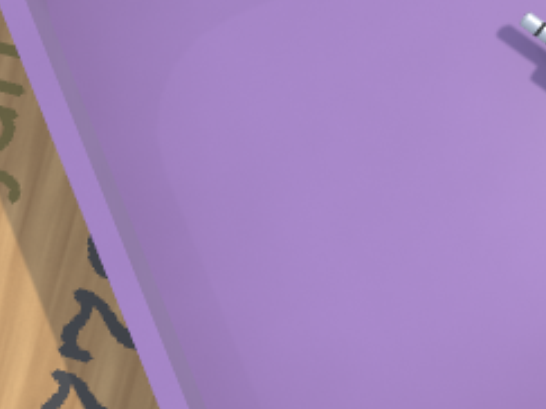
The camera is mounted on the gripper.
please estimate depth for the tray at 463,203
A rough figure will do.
19 centimetres
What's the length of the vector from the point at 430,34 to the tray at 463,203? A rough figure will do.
4 centimetres
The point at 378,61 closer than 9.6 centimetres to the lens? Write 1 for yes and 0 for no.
0
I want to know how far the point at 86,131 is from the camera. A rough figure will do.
18 centimetres
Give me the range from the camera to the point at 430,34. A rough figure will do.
19 centimetres
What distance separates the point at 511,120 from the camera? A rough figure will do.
19 centimetres
